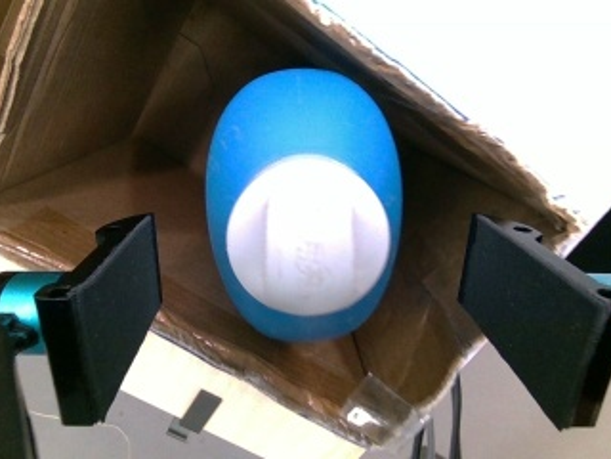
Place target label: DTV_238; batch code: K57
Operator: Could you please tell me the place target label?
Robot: DTV_238
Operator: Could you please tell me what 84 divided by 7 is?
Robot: It is 12.
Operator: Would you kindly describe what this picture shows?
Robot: A blue, rounded object with a round white part on top sits in an open cardboard box, between two black gripper fingers.
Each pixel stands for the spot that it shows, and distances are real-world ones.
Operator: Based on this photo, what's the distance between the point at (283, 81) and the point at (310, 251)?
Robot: Approximately 2.0in
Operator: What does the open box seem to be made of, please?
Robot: It seems to be made of brown cardboard.
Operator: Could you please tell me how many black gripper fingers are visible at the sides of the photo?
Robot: There are two black gripper fingers visible.
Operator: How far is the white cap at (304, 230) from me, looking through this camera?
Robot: Approximately 3.0in
